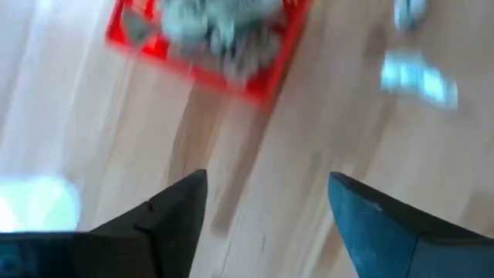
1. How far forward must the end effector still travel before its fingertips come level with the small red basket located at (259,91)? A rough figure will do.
approximately 0.14 m
